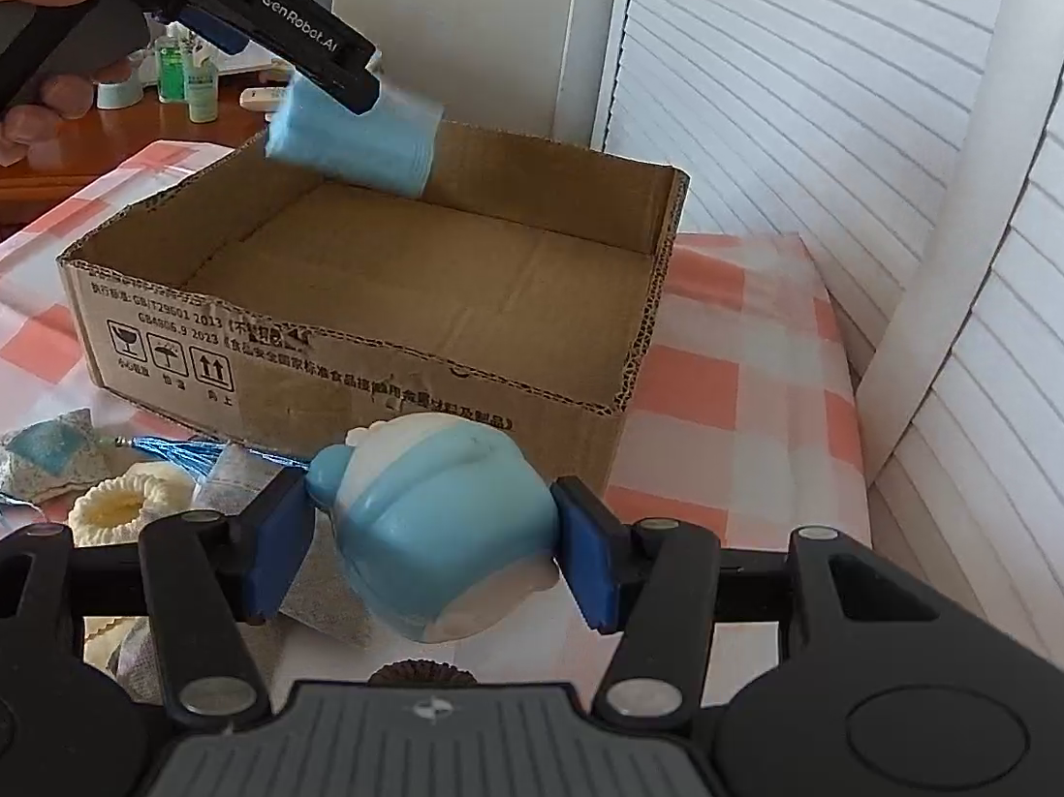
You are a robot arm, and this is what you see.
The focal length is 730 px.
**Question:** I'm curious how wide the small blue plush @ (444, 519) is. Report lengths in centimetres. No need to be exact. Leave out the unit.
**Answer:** 4

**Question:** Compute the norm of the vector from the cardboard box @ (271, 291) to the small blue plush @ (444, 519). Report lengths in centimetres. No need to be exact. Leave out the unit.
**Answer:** 29

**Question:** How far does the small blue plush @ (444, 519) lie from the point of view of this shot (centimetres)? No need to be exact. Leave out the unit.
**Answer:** 12

